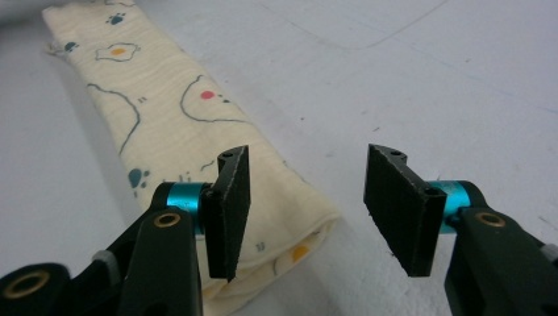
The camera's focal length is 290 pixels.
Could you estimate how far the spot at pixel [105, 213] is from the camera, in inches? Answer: ~6.1 in
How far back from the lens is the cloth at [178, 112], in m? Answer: ~0.173 m
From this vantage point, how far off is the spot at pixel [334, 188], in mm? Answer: ~147 mm
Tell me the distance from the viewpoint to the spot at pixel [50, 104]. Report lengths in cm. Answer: ~21.9 cm
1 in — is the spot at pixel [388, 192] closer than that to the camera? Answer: Nope
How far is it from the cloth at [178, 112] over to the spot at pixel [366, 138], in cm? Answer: ~11.3 cm
